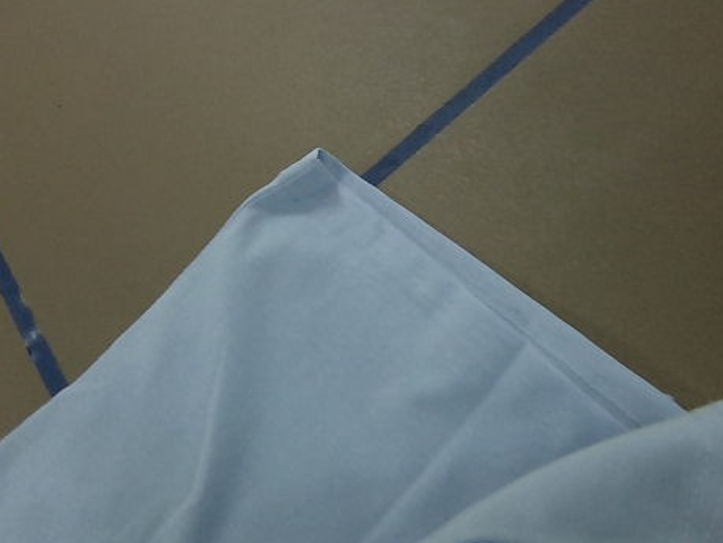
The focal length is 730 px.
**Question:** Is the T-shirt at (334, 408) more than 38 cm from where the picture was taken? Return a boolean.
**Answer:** false

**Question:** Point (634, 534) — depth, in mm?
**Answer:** Its depth is about 214 mm.

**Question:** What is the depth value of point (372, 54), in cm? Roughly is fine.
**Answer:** About 36 cm from the camera.

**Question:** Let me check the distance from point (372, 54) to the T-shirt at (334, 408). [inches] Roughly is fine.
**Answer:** Somewhere around 7 in.

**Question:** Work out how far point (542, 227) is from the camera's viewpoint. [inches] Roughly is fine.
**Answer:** Close to 12 in.

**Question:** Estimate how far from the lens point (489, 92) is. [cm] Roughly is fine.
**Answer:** It's about 33 cm away.

